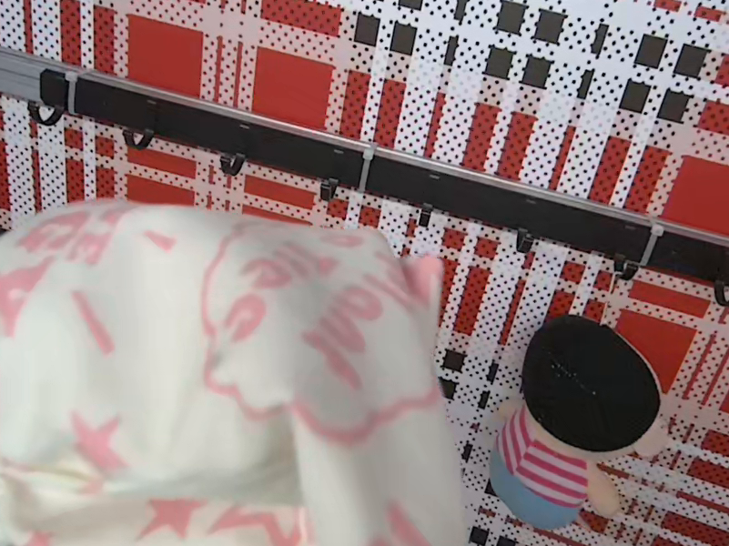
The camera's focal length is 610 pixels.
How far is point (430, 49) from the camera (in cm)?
50.2
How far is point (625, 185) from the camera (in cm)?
51.6
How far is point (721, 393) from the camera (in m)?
0.570
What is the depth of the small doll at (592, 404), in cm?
48.4
